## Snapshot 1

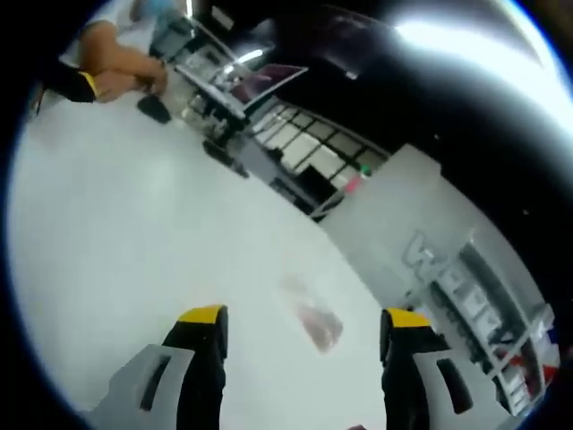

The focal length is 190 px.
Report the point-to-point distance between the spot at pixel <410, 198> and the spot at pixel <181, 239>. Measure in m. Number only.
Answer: 3.69
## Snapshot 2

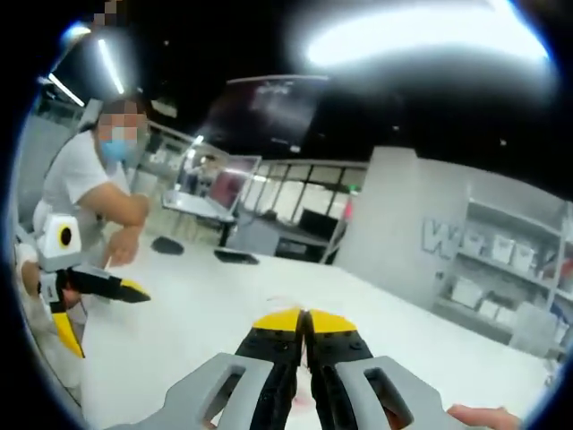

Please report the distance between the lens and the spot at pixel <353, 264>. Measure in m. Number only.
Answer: 3.53
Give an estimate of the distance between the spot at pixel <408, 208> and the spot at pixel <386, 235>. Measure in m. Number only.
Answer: 0.67
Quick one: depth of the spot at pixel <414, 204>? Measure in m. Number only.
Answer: 3.03
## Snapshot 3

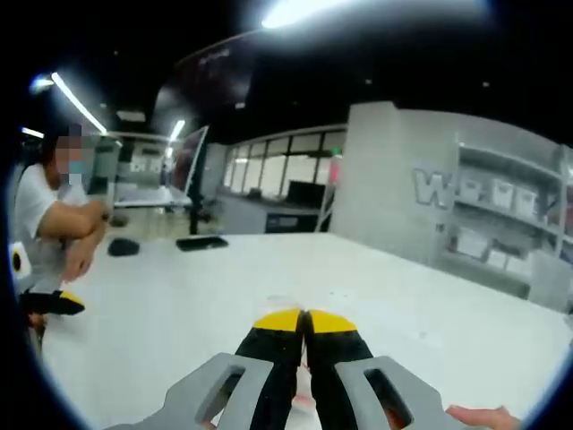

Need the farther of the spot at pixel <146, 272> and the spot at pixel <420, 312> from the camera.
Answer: spot at pixel <420, 312>
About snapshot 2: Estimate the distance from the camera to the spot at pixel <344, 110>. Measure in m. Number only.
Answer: 2.99
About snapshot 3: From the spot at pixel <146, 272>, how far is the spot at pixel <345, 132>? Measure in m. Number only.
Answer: 4.33
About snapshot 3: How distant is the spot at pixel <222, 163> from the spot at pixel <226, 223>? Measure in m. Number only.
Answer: 3.19
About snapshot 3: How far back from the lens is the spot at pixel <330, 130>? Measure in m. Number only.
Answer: 4.01
